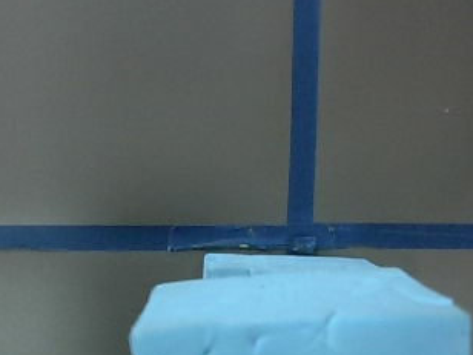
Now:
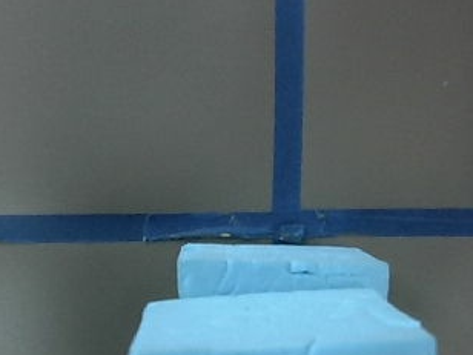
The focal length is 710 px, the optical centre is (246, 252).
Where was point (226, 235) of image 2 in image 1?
[245, 246]
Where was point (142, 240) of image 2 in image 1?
[166, 249]
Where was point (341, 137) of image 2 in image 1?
[351, 157]
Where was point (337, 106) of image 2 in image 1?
[347, 129]
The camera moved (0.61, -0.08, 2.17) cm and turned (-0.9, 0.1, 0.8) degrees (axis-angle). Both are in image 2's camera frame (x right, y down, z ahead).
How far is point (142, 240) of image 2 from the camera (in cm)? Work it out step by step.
In image 1: (166, 249)
Lens distortion: small
Without the rotation = (166, 249) rotated by (0.9, -0.1, -0.8) degrees = (165, 239)
Parallax in x = 165 - 142 = 23 px
Pixels from centre = 165 - 246 = -81 px
Depth = (focal length × move right - pixels from centre × move ahead) / parallax = (710 × 0.61 - (-81) × 2.17) / 23 = (433.1 - (-175.77)) / 23 = 608.87 / 23 = 26.5 cm
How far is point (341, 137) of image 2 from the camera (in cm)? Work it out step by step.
In image 1: (351, 157)
Lens distortion: small
Without the rotation = (351, 157) rotated by (0.9, -0.1, -0.8) degrees = (349, 144)
Parallax in x = 349 - 341 = 8 px, too small to triangulate
Depth ≈ 25.4 cm
